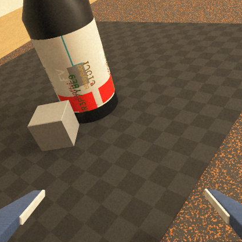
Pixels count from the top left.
- Estimate the real-world distance between the bottle at 69,48 and the block at 54,126.
- 0.071 m
- Using depth, how far is the surface at 239,20 from the surface at 44,215?
- 0.402 m
- Which of these two is further from the camera: the block at 54,126, the surface at 238,23?
- the surface at 238,23
